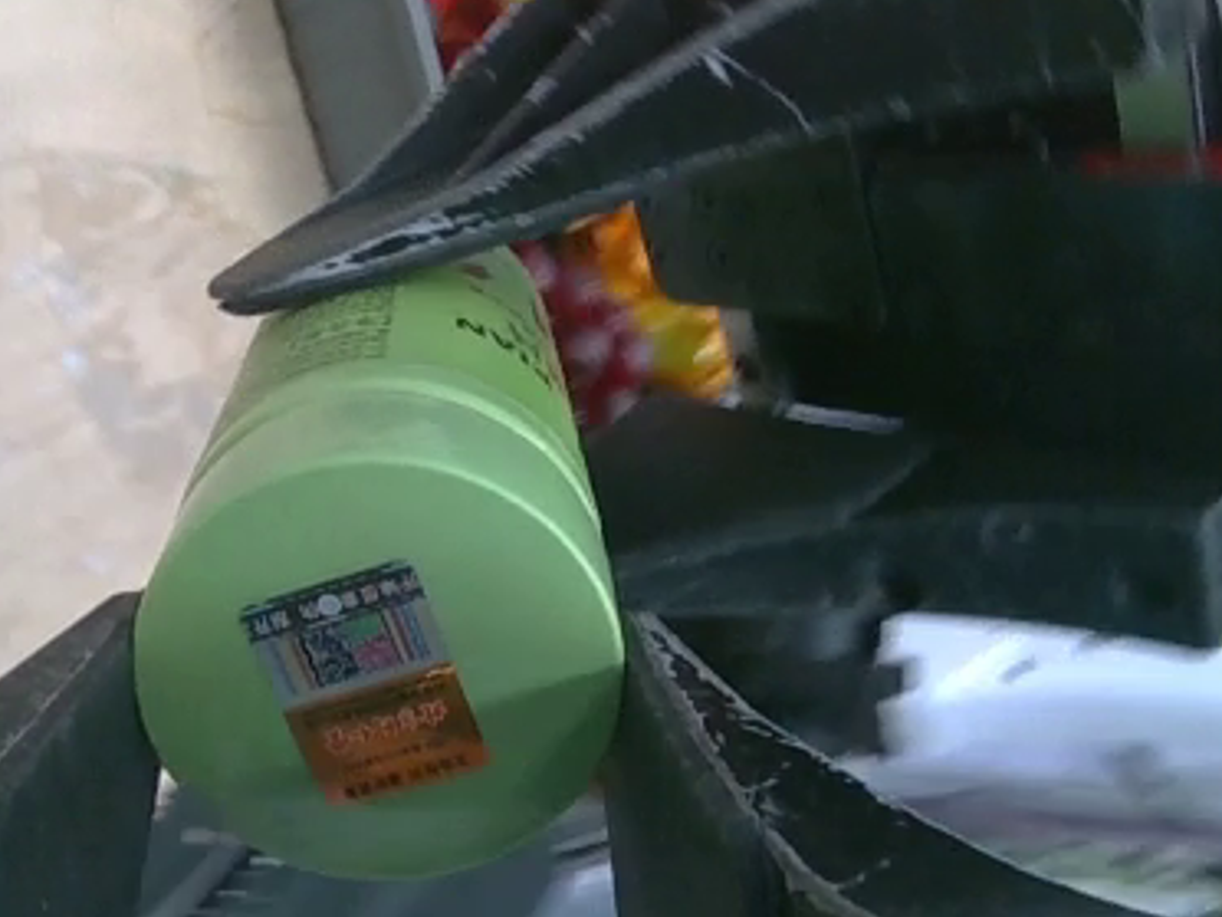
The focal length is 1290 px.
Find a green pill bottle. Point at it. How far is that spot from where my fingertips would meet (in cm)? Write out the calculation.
Where the fingertips would meet: pixel (380, 620), depth ≈ 14.8 cm
Green pill bottle: pixel (382, 658), depth ≈ 12.6 cm
Forward = object depth − fingertip depth = 12.6 − 14.8 = -2.2 cm
Right of the fingertips ≈ 0.1 cm
Down from the fingertips ≈ 0.0 cm
Straight-line distance = √(forward² + right² + down²) = √((-2.2)² + 0.1² + 0.0²) = 2.2 cm
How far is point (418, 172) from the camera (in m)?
0.188
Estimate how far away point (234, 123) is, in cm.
40.9
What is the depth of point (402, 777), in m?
0.131
